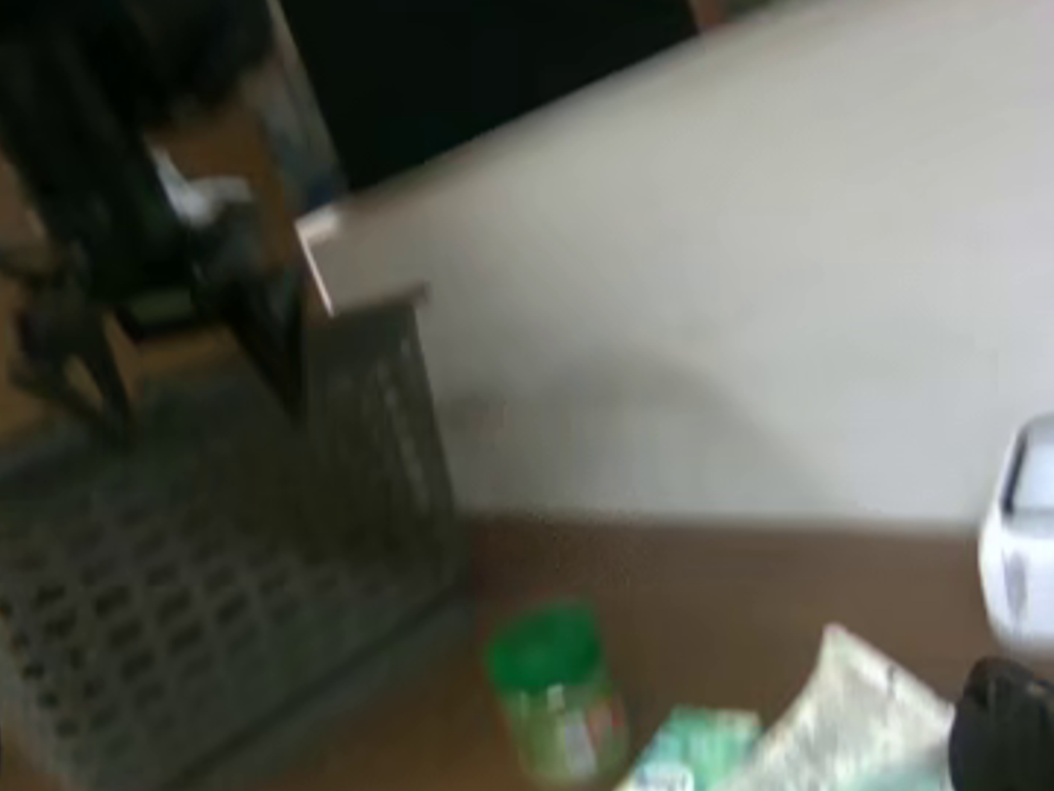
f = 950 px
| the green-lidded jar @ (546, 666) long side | 97 mm |
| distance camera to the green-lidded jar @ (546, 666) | 529 mm |
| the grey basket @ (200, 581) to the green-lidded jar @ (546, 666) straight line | 253 mm |
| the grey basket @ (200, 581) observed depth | 644 mm |
